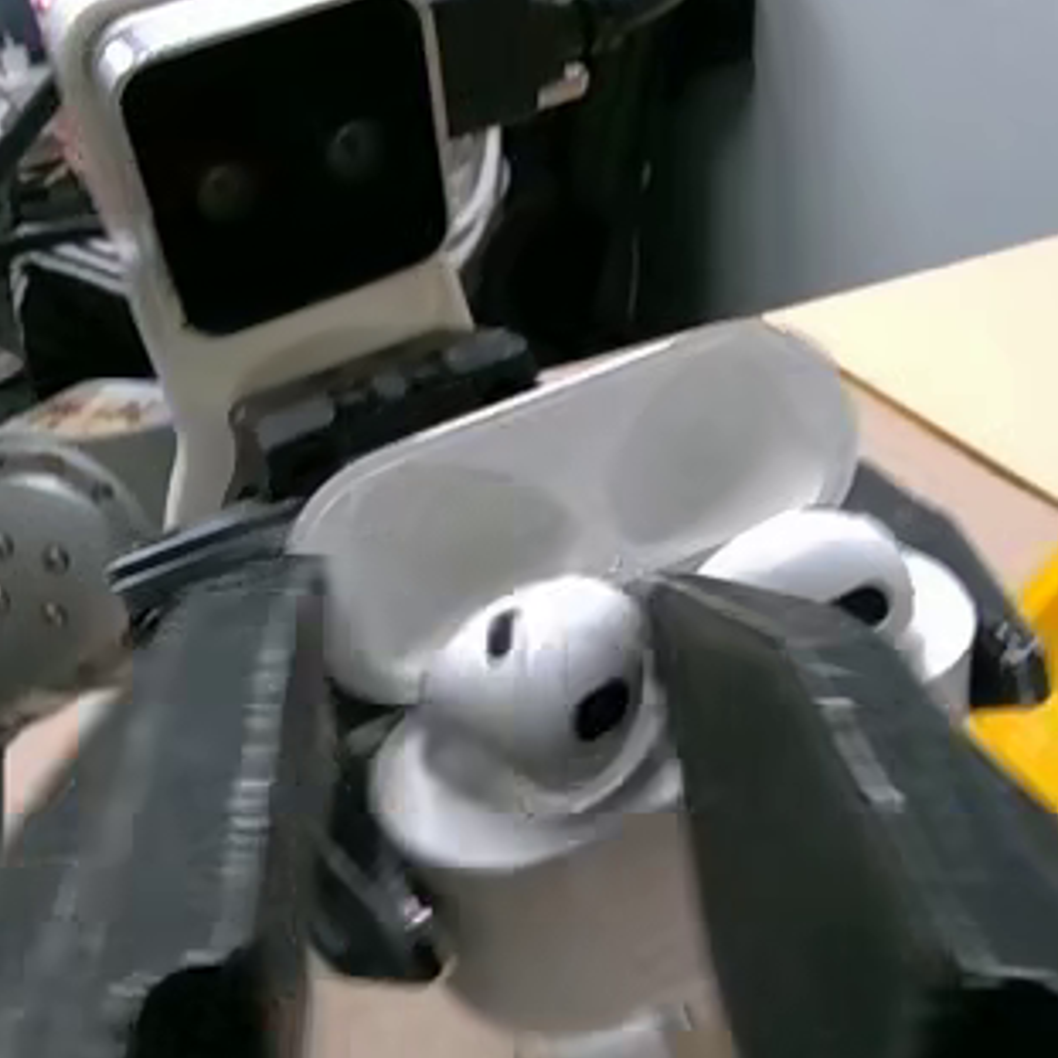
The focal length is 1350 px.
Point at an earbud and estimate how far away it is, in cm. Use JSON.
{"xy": [546, 678], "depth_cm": 11.3}
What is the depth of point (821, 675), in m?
0.076
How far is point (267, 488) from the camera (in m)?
0.178
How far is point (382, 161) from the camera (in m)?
0.178
